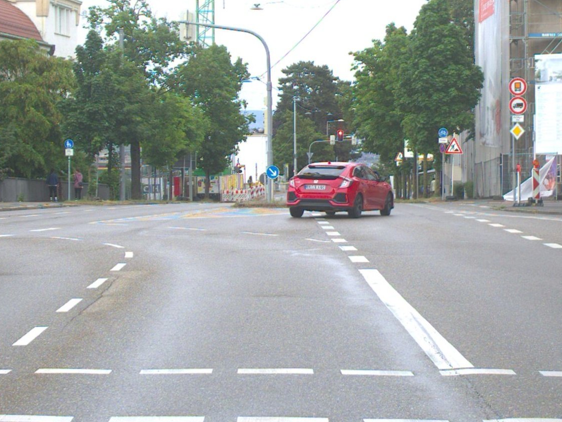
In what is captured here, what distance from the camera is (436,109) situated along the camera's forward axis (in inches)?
3141

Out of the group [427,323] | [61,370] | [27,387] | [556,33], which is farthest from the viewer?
[556,33]

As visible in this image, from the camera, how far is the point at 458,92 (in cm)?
7752

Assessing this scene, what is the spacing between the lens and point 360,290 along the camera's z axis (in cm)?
1933

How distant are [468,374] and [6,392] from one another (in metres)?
3.27

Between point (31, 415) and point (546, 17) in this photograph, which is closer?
point (31, 415)

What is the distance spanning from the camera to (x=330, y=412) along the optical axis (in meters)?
10.2

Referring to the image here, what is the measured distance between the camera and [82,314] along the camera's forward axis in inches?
646

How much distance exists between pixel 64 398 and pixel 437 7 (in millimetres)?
69333

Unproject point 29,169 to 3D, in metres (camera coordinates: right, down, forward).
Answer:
(-11.15, -1.83, 76.06)

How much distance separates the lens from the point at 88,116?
79.6 m

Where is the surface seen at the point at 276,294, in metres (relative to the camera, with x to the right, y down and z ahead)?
(-0.05, 0.91, 18.90)

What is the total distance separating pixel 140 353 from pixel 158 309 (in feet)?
13.2

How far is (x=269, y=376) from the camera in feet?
38.8

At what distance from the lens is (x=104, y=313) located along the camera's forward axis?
53.8ft

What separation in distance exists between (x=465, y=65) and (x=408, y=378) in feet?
219

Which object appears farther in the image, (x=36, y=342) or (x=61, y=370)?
(x=36, y=342)

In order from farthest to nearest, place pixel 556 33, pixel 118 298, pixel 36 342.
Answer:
pixel 556 33 → pixel 118 298 → pixel 36 342

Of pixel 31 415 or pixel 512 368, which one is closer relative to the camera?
pixel 31 415

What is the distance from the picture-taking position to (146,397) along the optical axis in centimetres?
1069

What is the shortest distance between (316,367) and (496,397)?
1935mm

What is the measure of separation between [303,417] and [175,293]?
29.1 feet

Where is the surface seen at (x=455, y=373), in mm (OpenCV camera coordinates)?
(1220, 1123, 11990)
